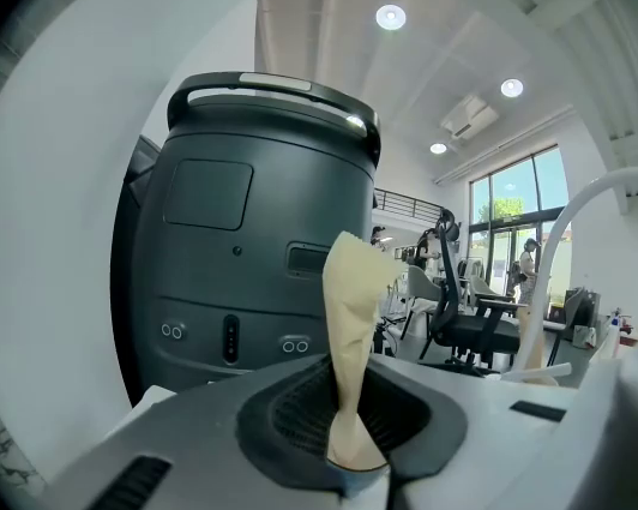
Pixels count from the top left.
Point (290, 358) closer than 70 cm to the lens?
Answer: Yes.
